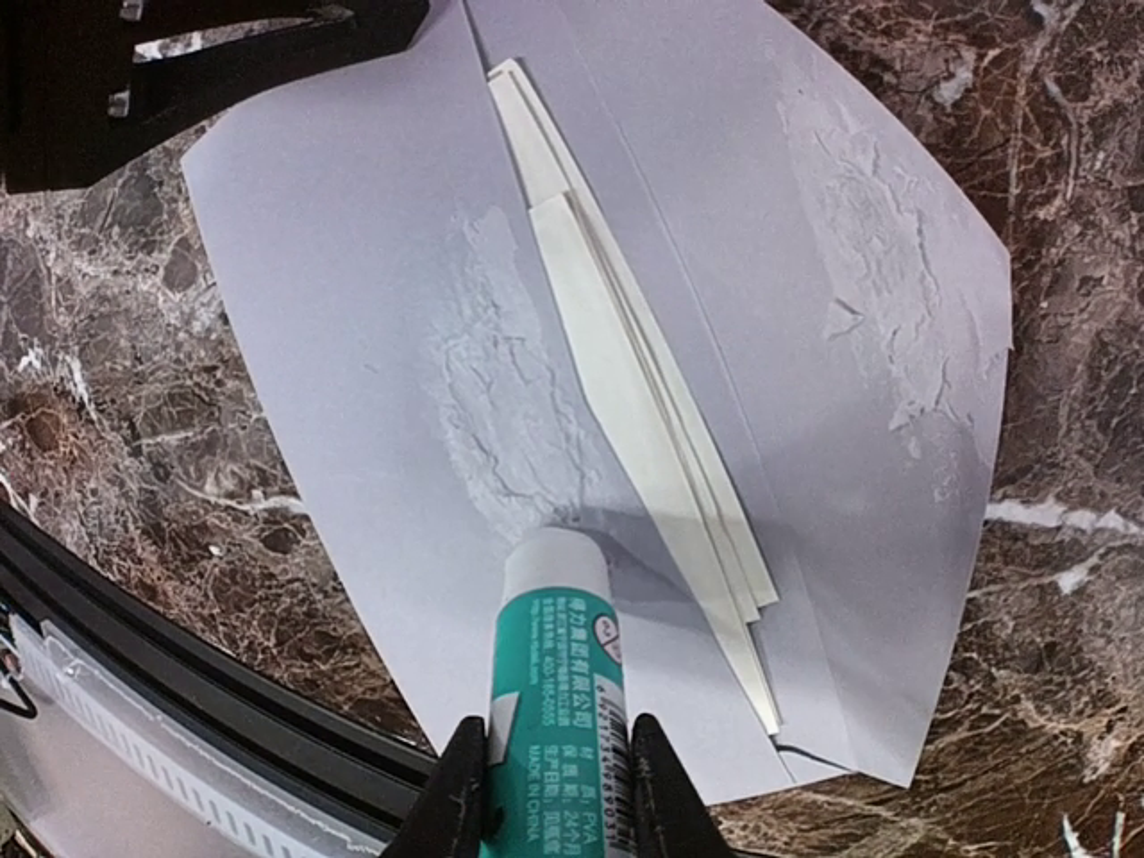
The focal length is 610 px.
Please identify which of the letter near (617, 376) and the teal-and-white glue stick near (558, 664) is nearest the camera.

The teal-and-white glue stick is the nearer one.

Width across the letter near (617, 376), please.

Close to 1.9 cm.

